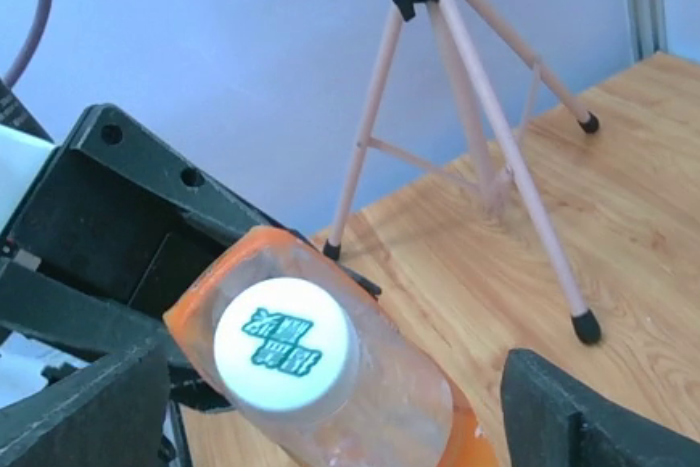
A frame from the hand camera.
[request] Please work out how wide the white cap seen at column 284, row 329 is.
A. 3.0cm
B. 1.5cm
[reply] A
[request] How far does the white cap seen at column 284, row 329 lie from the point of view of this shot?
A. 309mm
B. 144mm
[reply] B
